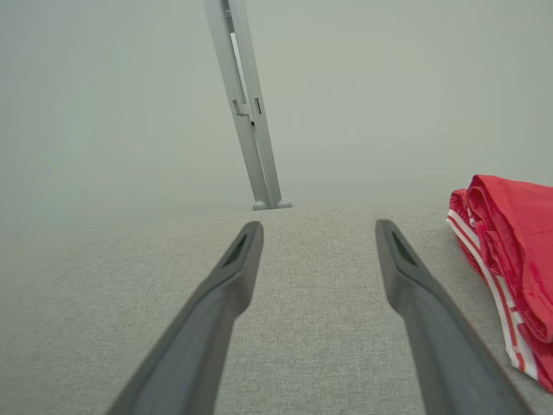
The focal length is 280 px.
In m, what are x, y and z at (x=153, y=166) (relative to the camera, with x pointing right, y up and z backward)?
(-0.321, 0.107, -0.784)

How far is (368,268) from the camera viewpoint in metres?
0.28

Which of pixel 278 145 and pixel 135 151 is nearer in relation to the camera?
pixel 278 145

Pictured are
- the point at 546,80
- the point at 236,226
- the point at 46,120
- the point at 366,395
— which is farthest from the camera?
the point at 46,120

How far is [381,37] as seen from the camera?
21.81 inches

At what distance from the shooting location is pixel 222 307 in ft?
0.25

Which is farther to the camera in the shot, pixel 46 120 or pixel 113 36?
pixel 46 120

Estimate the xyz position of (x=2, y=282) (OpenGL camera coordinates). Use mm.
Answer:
(-366, -100, -404)

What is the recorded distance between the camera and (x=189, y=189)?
0.80m

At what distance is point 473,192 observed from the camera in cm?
23.7

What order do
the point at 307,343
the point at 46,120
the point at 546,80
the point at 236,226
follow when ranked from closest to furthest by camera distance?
the point at 307,343 → the point at 236,226 → the point at 546,80 → the point at 46,120

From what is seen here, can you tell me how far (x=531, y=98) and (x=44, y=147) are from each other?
1.21 metres

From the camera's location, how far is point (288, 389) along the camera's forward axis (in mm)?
198

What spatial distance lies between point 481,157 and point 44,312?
839 mm

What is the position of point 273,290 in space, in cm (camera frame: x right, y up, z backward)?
(-0.2, -8.2, -28.3)

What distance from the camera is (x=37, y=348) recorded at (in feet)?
0.92

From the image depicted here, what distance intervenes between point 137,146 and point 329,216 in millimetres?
583

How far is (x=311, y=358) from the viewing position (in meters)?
0.21

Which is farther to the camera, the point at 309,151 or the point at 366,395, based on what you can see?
the point at 309,151

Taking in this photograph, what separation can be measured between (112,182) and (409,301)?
0.90 meters

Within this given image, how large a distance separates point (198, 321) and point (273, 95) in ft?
2.09

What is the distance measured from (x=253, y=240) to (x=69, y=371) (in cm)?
25.5

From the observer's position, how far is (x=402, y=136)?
64.0cm
